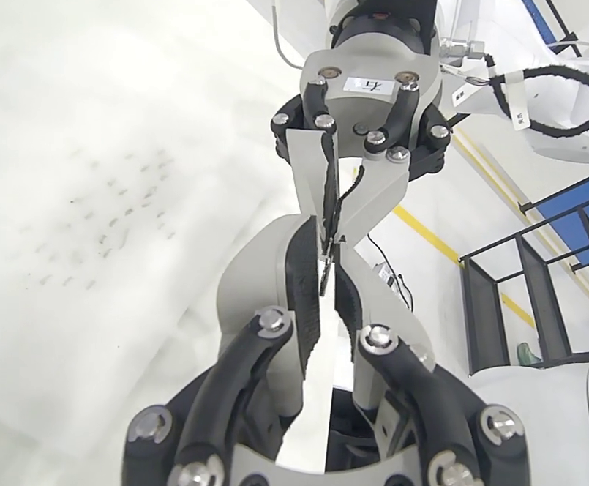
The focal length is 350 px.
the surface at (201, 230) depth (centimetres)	31.2
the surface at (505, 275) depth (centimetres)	273.3
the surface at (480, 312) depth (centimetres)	206.9
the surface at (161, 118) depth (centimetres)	33.2
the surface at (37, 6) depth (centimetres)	29.5
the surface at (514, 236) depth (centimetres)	207.8
